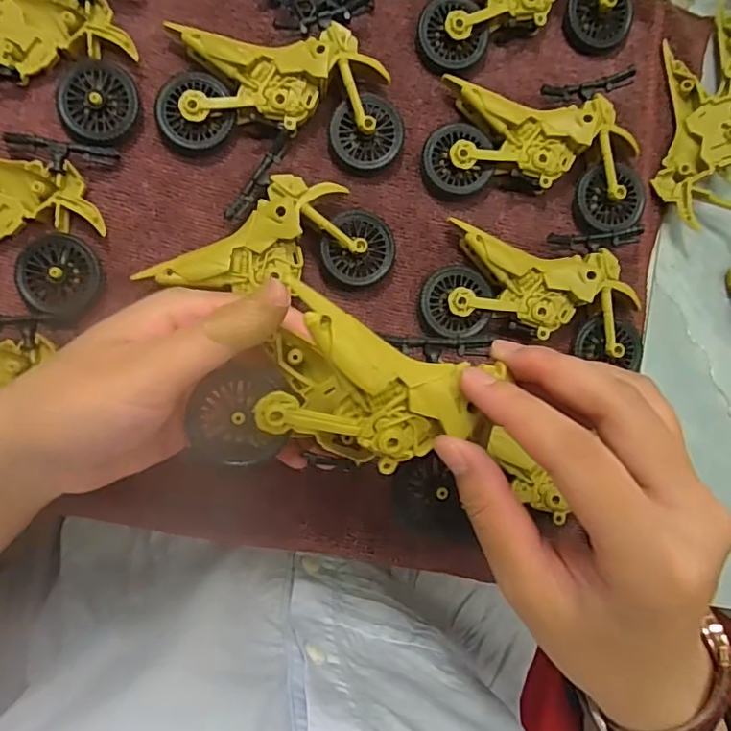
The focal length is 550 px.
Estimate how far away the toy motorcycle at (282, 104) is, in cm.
26.5
